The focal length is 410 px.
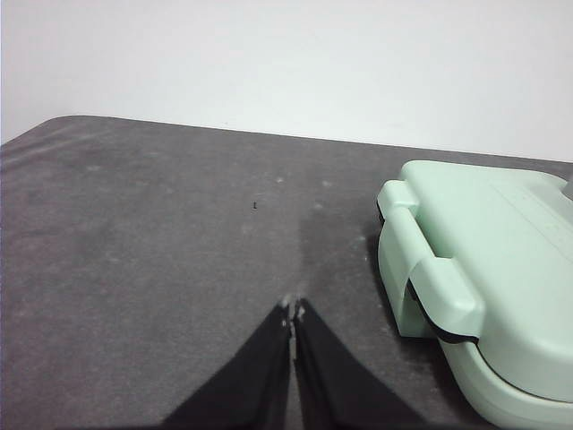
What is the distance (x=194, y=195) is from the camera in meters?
0.475

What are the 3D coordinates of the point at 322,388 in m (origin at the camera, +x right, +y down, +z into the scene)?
(0.005, 0.032, 0.075)

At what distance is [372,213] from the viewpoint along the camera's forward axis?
482 mm

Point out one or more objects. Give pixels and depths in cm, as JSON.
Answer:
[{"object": "flat mint green hinged griddle", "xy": [488, 270], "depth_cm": 24.2}]

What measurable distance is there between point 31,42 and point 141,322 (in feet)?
1.867

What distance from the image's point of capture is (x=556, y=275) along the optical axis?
0.243m

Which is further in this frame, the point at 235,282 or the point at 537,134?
the point at 537,134

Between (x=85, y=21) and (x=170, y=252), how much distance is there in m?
0.461

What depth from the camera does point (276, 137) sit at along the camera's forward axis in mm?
697

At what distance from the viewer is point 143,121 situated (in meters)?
0.700

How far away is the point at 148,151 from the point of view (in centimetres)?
57.9

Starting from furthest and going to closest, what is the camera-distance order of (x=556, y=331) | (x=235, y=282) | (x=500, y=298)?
1. (x=235, y=282)
2. (x=500, y=298)
3. (x=556, y=331)

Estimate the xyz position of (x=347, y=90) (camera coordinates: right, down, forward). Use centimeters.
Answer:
(9.2, -20.9, 68.2)

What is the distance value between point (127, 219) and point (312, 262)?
0.632ft

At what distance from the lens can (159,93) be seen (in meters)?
0.678

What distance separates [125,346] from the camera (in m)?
0.276

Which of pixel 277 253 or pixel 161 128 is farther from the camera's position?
pixel 161 128

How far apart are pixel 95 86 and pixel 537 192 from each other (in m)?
0.650
